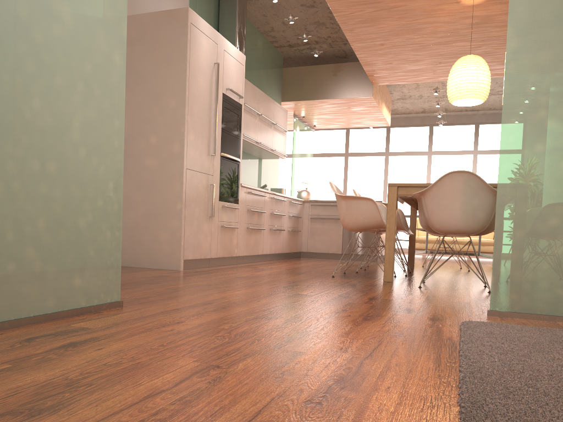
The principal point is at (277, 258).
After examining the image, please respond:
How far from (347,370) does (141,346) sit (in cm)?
63

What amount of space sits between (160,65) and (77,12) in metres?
2.53

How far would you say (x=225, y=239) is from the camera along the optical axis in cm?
508

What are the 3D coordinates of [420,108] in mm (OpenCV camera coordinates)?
(3325, -3480, 11282)

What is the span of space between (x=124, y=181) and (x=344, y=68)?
491 cm

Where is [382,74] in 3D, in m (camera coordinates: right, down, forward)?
(1.56, -2.74, 7.23)

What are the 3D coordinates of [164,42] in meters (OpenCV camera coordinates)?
(-1.00, -1.90, 4.27)

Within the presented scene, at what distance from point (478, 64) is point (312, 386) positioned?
15.0ft

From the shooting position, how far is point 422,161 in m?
11.8

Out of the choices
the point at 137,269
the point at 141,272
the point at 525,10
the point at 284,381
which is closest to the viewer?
the point at 284,381

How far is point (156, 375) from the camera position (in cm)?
121

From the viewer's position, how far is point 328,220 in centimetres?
739

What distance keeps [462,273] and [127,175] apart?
12.2 ft

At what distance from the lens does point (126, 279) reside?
3350 mm

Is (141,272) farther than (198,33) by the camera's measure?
No

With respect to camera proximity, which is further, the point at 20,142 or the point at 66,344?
the point at 20,142

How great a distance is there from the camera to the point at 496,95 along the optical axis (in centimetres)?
1007

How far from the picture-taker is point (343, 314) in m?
2.25

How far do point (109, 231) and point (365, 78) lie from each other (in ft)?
22.0

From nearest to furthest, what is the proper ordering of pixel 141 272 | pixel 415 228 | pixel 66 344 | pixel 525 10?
pixel 66 344, pixel 525 10, pixel 141 272, pixel 415 228

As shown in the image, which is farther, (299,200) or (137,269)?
(299,200)

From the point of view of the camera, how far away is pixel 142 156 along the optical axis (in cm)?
439

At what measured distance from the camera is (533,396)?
1.09 m
